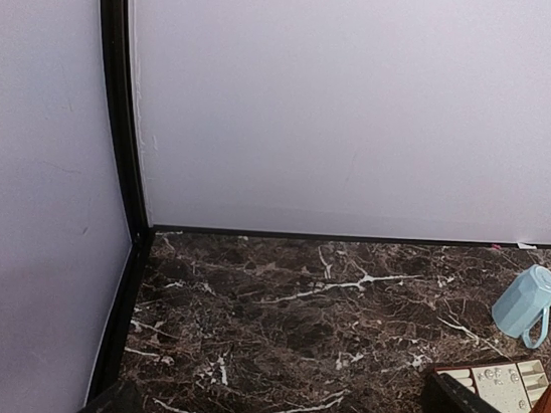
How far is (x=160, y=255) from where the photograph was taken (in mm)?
524

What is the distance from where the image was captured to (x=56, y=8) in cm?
25.6

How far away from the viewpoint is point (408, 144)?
525 mm

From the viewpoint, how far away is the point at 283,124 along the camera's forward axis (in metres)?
0.502

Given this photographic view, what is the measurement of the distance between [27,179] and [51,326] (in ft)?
0.524

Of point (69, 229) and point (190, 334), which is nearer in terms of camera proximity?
point (69, 229)

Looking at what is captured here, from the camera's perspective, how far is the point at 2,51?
7.65 inches

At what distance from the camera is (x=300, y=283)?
51.5cm

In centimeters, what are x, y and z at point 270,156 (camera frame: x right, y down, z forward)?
(-0.7, -7.8, 53.4)

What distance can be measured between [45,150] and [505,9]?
0.630m

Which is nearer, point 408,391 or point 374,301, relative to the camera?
point 408,391

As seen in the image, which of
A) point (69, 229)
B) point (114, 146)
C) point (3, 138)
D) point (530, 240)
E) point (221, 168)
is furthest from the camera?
point (530, 240)

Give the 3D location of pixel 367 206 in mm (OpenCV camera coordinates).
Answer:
(163, -1, 598)

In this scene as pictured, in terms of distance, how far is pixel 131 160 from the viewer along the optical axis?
49.9 cm

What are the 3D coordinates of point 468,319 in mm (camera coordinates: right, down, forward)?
(314, 181, 482)

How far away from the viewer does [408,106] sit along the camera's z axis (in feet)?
1.596

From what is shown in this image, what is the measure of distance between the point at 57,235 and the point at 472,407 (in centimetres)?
38.9

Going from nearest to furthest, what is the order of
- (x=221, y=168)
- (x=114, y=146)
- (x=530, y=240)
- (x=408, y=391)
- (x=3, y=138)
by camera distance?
(x=3, y=138) → (x=408, y=391) → (x=114, y=146) → (x=221, y=168) → (x=530, y=240)

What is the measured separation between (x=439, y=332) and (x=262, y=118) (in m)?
0.418

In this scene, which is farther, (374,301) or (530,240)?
(530,240)

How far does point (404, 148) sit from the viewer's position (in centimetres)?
52.9

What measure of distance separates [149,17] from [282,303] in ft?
1.445

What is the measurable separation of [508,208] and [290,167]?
18.74 inches
